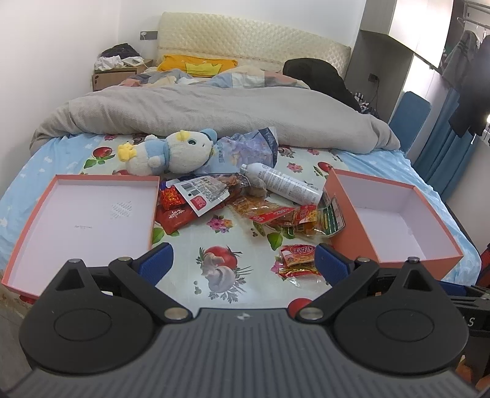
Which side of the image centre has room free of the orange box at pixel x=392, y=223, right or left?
Left
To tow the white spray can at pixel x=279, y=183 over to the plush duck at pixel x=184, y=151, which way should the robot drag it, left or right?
Left
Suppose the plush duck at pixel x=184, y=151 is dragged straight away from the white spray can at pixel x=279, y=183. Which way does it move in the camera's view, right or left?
Left
